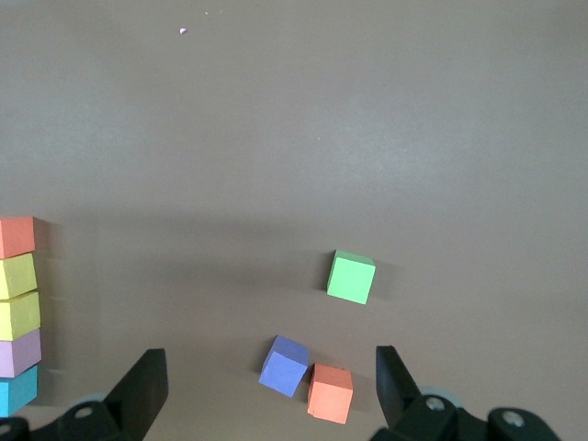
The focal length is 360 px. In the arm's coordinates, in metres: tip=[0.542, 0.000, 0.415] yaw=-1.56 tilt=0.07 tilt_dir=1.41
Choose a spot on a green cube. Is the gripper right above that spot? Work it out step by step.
Green cube: at (352, 271)
Going straight down, the gripper lands at: (305, 231)
Offset right in the image ≈ 0.071 m
Offset up in the image ≈ -0.053 m
Image right, in the arm's axes = (cos(yaw), sin(yaw)) = (cos(-1.56), sin(-1.56)) = (0.011, -1.000)
Image up, in the arm's axes = (-sin(yaw), cos(yaw)) = (1.000, 0.011)
Move = offset right × image right + offset up × image up = 0.071 × (0.011, -1.000) + (-0.053) × (1.000, 0.011) = (-0.052, -0.072) m
New position = tip + move = (0.542, 0.000) + (-0.052, -0.072) = (0.490, -0.072) m
Length of the move = √((-0.052)² + (-0.072)²) = 0.089 m
Lined up (within 0.02 m)? 0.089 ≥ 0.02, so no
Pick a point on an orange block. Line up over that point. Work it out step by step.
Orange block: at (332, 386)
Going straight down, the gripper lands at: (305, 231)
Offset right in the image ≈ 0.041 m
Offset up in the image ≈ -0.237 m
Image right, in the arm's axes = (cos(yaw), sin(yaw)) = (cos(-1.56), sin(-1.56)) = (0.011, -1.000)
Image up, in the arm's axes = (-sin(yaw), cos(yaw)) = (1.000, 0.011)
Move = offset right × image right + offset up × image up = 0.041 × (0.011, -1.000) + (-0.237) × (1.000, 0.011) = (-0.237, -0.044) m
New position = tip + move = (0.542, 0.000) + (-0.237, -0.044) = (0.305, -0.044) m
Length of the move = √((-0.237)² + (-0.044)²) = 0.241 m
Lined up already (within 0.02 m)? 0.241 ≥ 0.02, so no
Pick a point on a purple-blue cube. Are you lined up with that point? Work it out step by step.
Purple-blue cube: at (285, 367)
Going straight down, the gripper lands at: (305, 231)
Offset right in the image ≈ -0.031 m
Offset up in the image ≈ -0.205 m
Image right, in the arm's axes = (cos(yaw), sin(yaw)) = (cos(-1.56), sin(-1.56)) = (0.011, -1.000)
Image up, in the arm's axes = (-sin(yaw), cos(yaw)) = (1.000, 0.011)
Move = offset right × image right + offset up × image up = -0.031 × (0.011, -1.000) + (-0.205) × (1.000, 0.011) = (-0.205, 0.029) m
New position = tip + move = (0.542, 0.000) + (-0.205, 0.029) = (0.337, 0.029) m
Length of the move = √((-0.205)² + 0.029²) = 0.207 m
Lined up (within 0.02 m)? 0.207 ≥ 0.02, so no
